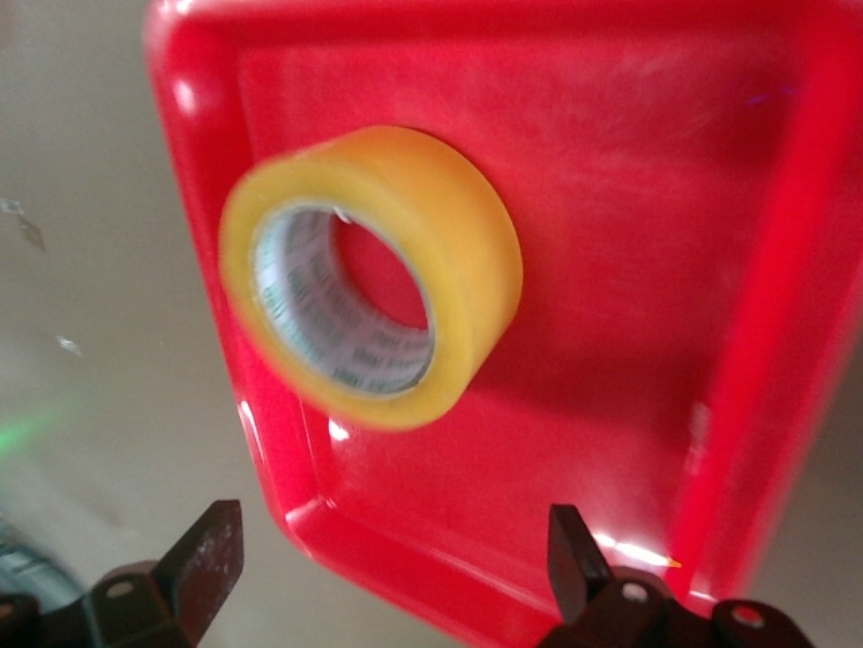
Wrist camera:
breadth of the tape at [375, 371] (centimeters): 11.9
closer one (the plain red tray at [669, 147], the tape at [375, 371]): plain red tray
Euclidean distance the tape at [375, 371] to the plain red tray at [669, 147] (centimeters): 14.1
